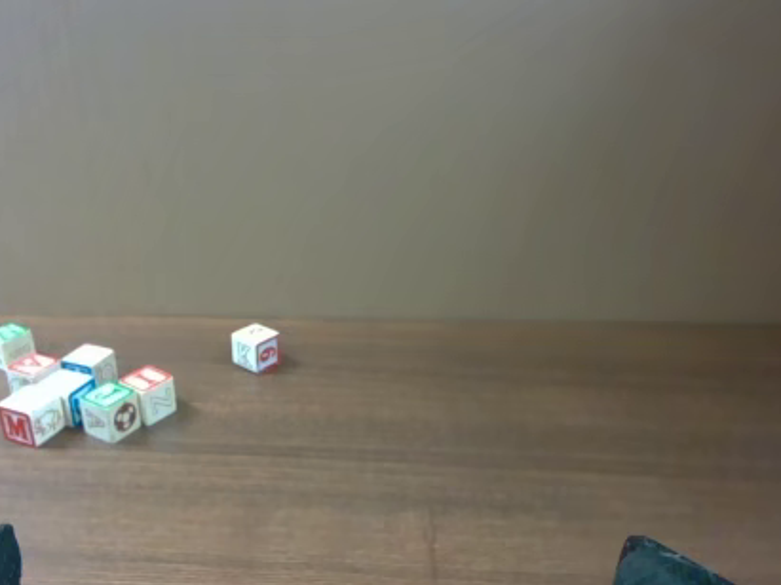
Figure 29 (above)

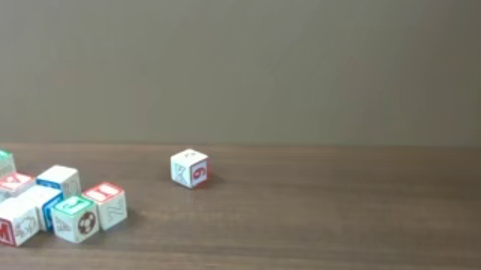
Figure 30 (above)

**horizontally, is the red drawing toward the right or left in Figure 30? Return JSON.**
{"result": "left"}

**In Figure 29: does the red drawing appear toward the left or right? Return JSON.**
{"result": "left"}

